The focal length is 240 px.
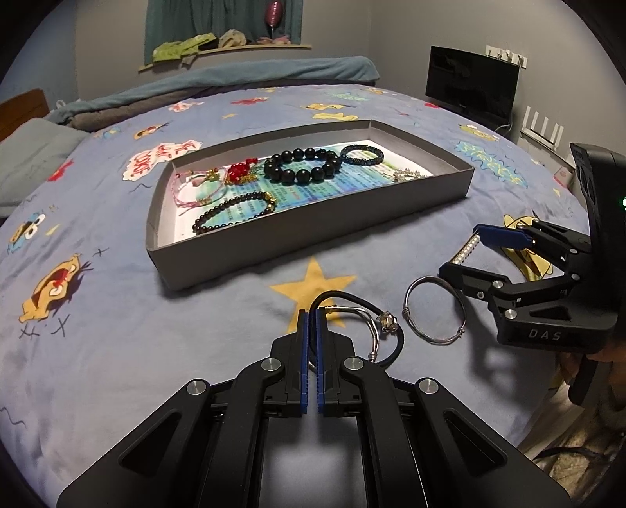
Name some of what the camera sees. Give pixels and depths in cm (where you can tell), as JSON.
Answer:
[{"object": "thin silver wire bangle", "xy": [434, 310]}, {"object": "blue cartoon-print bed cover", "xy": [117, 320], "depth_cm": 11.9}, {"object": "silver charm", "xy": [387, 322], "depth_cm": 13.3}, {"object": "shallow grey cardboard tray", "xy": [313, 234], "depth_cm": 16.0}]

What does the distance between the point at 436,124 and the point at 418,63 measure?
162.0 centimetres

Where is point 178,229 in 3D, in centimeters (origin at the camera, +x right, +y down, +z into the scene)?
(-11.8, -2.5, 18.7)

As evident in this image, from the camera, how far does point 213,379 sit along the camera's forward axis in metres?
0.108

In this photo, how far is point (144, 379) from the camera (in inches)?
3.85

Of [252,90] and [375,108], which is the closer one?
[375,108]

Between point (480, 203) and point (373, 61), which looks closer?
point (480, 203)

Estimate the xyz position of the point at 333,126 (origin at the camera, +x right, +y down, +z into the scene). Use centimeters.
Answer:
(3.0, -18.9, 30.6)

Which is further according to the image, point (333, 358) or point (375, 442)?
point (333, 358)

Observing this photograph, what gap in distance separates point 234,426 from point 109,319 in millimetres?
141

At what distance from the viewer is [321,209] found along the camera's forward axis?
14.8 centimetres

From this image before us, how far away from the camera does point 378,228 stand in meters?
0.183

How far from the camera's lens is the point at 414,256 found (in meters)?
0.167

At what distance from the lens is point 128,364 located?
0.101 meters

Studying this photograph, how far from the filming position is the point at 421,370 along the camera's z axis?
4.76 inches

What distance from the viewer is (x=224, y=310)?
0.441 ft

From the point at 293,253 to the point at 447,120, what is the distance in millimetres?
730

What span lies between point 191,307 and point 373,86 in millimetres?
1480
